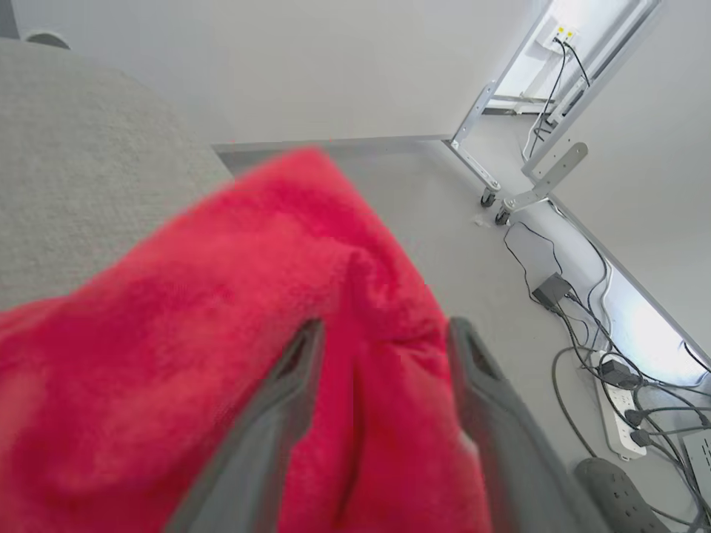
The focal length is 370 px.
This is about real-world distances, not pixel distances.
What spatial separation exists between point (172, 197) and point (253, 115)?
1.420ft

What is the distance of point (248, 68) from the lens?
52.9 centimetres

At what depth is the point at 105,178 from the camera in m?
0.215

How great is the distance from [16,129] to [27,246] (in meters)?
0.092

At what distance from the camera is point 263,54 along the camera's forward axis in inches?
20.74

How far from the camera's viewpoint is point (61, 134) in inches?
8.76

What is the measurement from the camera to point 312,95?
2.094 ft

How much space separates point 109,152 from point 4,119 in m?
0.058

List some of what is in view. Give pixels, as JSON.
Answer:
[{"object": "white power strip", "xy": [618, 430]}, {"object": "floor", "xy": [437, 223]}]

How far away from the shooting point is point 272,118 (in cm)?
62.6

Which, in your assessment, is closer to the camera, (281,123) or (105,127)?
(105,127)

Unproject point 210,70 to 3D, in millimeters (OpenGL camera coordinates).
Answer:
(-195, 265, -499)

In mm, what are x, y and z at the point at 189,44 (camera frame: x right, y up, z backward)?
(-206, 277, -458)

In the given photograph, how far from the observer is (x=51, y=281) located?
17.0cm

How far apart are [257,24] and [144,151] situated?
35.7 centimetres

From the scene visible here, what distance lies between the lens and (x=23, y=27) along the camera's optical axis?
1.138 feet
